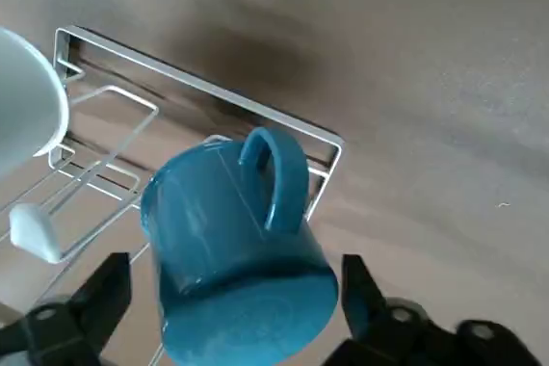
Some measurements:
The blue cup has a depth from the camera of 12.1 centimeters.
